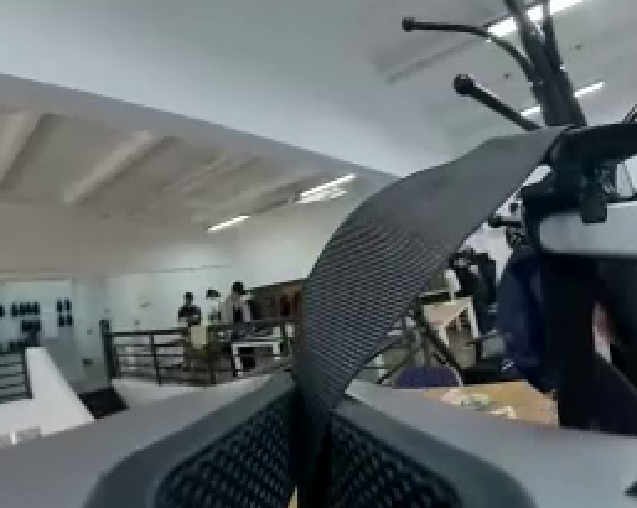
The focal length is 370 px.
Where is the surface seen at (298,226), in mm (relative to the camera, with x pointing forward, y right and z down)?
(6126, -326, -443)

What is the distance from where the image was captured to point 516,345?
0.46m

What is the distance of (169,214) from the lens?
5854 millimetres

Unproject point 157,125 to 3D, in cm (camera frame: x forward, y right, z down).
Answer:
(148.7, -71.1, -55.6)

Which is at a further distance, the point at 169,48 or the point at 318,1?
the point at 318,1

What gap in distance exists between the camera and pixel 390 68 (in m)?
3.62

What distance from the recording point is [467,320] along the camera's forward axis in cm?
397.8

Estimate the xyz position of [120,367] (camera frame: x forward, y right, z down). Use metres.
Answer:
(5.923, -3.352, 2.043)

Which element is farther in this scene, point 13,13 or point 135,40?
point 135,40

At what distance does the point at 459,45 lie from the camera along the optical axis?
129.21 inches

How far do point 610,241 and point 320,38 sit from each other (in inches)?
123.50

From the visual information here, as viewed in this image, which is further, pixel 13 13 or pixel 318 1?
pixel 318 1

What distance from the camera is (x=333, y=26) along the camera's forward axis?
115.65 inches

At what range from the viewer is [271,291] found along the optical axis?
6110mm

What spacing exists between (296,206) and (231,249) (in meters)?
1.29

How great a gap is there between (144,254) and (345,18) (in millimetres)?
4796

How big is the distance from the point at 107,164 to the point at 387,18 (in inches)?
151.04

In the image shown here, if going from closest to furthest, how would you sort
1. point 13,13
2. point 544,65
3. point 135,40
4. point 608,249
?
point 608,249 < point 544,65 < point 13,13 < point 135,40

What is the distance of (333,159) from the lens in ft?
8.26

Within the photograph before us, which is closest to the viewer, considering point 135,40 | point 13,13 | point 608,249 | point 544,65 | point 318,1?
point 608,249

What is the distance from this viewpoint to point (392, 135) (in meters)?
3.50

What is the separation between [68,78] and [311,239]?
5100 millimetres

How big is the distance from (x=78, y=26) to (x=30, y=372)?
5.52 m
